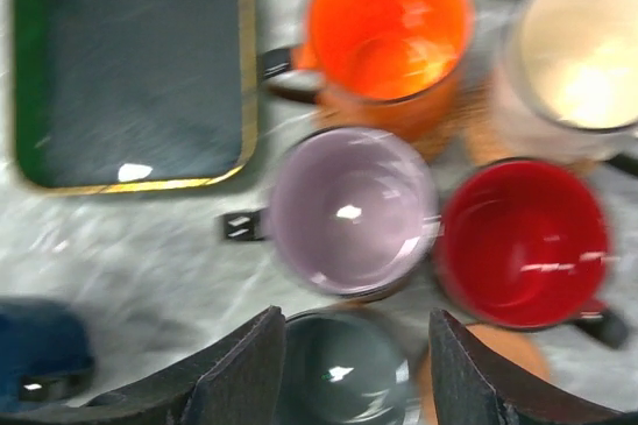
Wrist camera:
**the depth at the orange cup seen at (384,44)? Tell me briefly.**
About 12.4 inches from the camera.

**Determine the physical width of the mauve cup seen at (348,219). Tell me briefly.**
3.5 inches wide.

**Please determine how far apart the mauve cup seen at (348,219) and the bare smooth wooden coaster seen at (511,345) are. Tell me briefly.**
5.6 inches or so.

